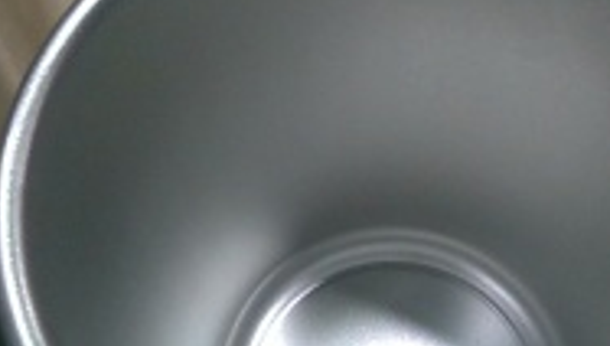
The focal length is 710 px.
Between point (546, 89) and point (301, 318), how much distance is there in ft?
0.177

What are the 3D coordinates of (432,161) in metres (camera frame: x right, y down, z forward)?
(0.020, -0.002, 0.109)

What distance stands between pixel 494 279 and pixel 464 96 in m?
0.035

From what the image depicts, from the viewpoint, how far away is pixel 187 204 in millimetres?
96

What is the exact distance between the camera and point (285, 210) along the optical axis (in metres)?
0.111

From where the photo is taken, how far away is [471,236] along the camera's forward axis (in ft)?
0.383

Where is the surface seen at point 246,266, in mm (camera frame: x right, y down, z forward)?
(-9, 14, 110)

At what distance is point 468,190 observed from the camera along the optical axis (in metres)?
0.111

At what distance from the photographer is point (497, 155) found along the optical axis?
0.341 feet

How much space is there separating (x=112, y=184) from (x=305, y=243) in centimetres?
4.1

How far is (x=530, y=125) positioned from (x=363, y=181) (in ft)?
0.091

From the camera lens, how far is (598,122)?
0.093 m

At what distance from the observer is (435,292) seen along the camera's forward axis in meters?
0.120

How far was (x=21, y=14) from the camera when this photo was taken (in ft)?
0.657

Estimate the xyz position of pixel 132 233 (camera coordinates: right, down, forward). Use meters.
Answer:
(-0.021, 0.007, 0.088)

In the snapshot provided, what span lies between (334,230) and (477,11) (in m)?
0.044

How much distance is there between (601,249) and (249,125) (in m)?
0.052

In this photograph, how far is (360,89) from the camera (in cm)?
10.1
